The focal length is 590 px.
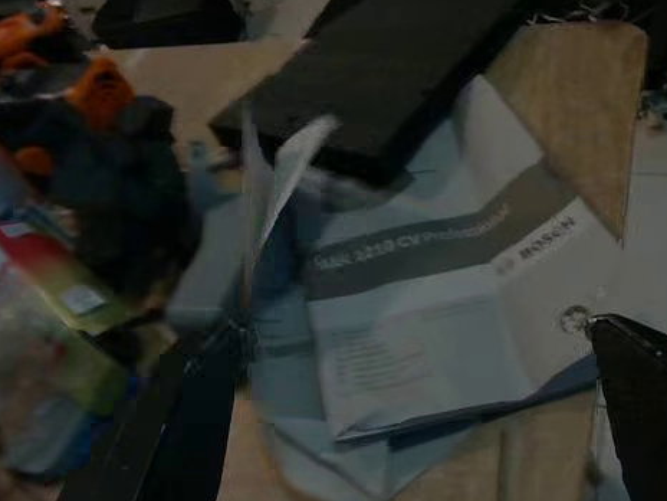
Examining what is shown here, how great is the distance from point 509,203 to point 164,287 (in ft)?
0.649

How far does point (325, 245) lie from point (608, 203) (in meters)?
0.149

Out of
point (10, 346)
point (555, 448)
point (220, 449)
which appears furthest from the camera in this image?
point (10, 346)

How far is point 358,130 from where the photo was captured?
347 millimetres

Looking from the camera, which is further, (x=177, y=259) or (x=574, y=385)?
(x=177, y=259)

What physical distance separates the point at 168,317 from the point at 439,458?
135mm

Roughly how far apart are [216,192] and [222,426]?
0.237 metres

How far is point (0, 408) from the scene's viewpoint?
0.279 metres

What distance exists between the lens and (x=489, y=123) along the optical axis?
0.339 m

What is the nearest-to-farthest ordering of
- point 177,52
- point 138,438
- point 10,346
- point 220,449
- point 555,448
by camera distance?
point 138,438, point 220,449, point 555,448, point 10,346, point 177,52

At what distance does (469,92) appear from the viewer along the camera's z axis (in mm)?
367

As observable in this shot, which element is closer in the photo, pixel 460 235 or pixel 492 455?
pixel 492 455

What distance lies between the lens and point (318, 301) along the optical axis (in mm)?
286

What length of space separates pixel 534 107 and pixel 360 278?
168 millimetres

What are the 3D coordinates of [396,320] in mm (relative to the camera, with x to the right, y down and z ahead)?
(29, 32, 265)

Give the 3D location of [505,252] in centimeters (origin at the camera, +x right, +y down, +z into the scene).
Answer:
(8.2, 0.1, 27.4)

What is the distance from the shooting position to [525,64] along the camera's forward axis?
1.275ft

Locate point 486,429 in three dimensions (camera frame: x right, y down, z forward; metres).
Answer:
(0.061, 0.071, 0.227)

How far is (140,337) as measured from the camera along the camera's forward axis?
329mm

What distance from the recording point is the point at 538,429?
0.221m

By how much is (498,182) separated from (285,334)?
138mm

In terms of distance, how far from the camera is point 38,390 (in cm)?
29.1

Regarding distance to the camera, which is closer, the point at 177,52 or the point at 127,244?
the point at 127,244
